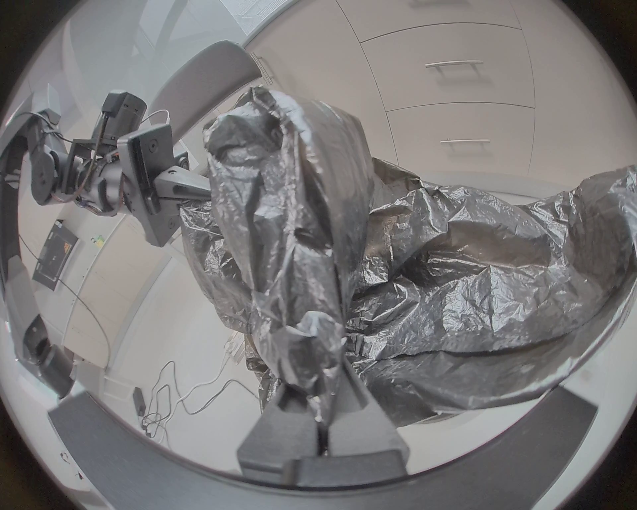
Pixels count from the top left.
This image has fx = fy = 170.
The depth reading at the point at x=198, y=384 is 49.4 centimeters.
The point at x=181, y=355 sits 63.5 centimeters from the camera.
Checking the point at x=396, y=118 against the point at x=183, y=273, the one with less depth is the point at x=396, y=118.
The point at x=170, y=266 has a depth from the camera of 161.4 centimeters.
